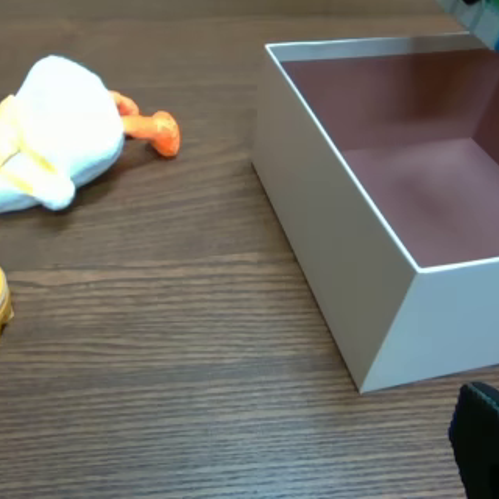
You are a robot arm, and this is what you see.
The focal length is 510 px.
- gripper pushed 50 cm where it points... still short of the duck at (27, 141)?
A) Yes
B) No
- B
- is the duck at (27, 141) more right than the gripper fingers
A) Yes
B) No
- B
